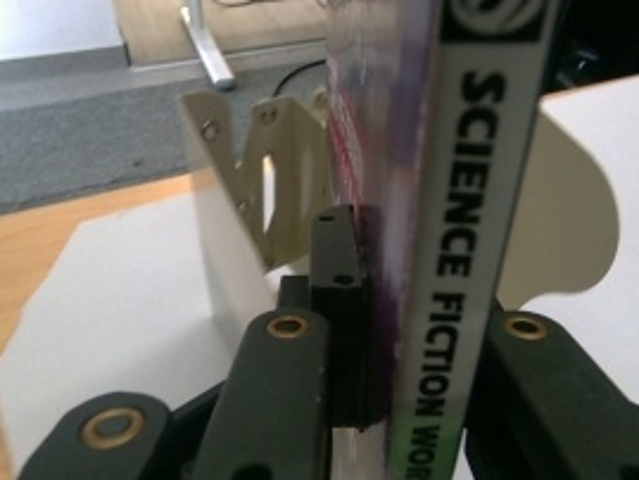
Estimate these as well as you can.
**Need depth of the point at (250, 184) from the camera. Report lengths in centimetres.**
approximately 30 centimetres

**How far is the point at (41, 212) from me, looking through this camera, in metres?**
approximately 0.43 metres

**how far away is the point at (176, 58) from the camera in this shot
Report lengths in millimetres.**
approximately 1783 millimetres

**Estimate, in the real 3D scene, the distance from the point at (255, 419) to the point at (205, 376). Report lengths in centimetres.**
approximately 28 centimetres

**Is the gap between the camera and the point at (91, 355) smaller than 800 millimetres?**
yes

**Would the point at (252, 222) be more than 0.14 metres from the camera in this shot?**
yes

